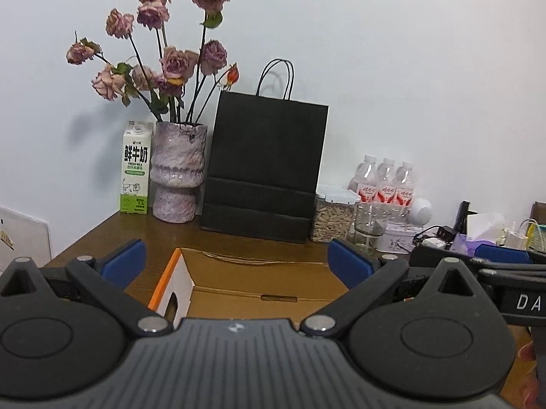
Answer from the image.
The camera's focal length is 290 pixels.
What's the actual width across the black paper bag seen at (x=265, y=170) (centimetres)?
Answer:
Roughly 26.1 cm.
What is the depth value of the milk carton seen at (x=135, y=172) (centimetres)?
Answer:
Roughly 69.6 cm.
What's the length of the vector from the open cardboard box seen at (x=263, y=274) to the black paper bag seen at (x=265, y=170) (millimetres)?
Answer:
Roughly 288 mm.
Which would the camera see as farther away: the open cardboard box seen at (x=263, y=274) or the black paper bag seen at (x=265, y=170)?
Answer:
The black paper bag.
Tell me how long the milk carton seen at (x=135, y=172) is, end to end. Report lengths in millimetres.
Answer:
Roughly 239 mm.
